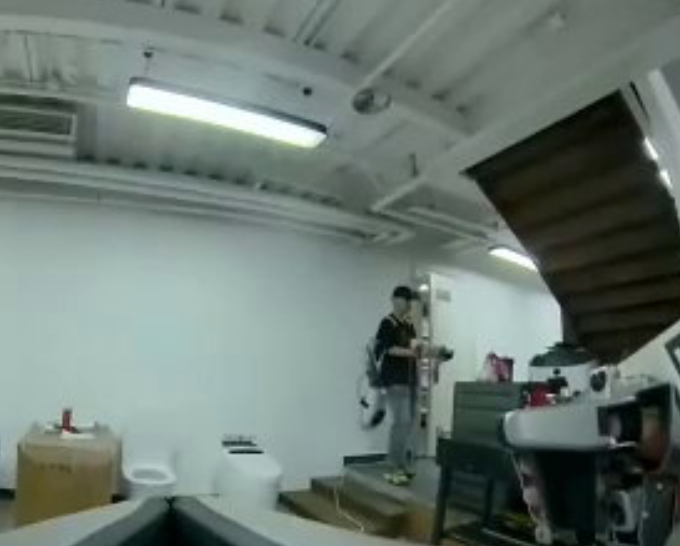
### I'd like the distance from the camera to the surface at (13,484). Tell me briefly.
Estimated at 167 cm.

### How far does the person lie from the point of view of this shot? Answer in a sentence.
I'd estimate 382 cm.

